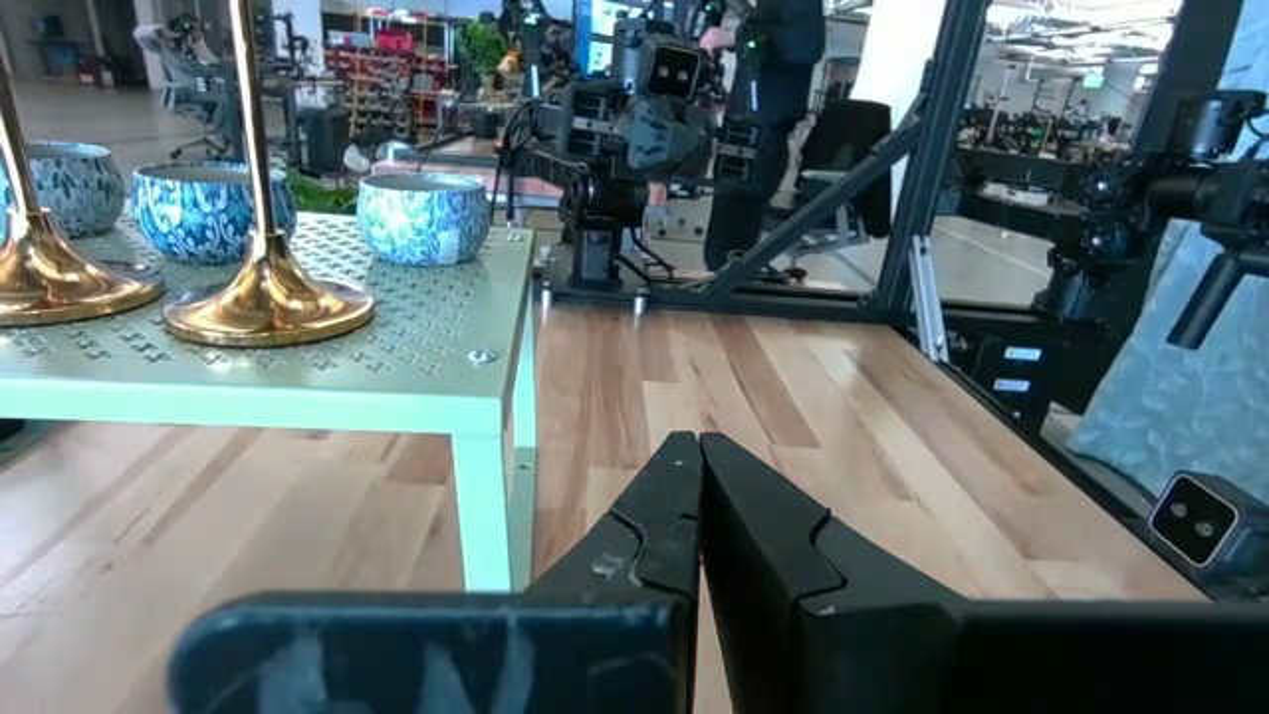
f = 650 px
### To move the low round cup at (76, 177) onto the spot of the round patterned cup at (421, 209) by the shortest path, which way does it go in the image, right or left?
right

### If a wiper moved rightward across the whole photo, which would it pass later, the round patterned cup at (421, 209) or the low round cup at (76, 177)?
the round patterned cup

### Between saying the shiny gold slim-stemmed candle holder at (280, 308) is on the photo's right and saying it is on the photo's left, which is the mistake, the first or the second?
the first

